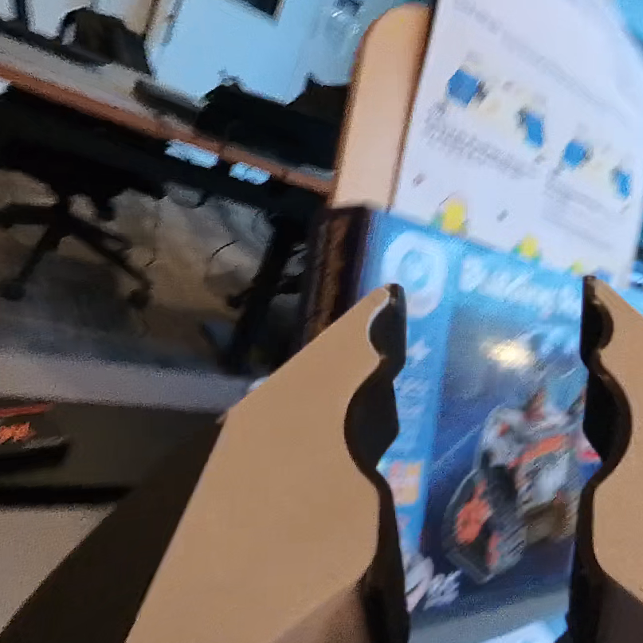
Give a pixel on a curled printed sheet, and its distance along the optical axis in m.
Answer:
[527,77], 0.477 m

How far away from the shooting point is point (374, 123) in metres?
0.422

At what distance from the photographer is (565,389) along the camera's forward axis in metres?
0.420

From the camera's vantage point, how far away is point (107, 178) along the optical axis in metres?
2.396

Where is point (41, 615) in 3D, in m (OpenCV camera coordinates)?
(-0.028, 0.031, 0.077)

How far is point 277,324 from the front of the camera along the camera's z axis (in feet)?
8.688

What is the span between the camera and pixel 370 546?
0.075m

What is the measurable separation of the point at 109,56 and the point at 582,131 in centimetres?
203.2

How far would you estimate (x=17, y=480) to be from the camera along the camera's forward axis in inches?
16.35

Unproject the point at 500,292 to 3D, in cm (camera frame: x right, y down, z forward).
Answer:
(11.3, -1.7, 38.3)

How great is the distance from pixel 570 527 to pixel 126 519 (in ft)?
1.381

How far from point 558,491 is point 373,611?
39.6 centimetres

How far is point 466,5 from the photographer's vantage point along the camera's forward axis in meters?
0.440

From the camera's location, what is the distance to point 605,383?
9.3 cm
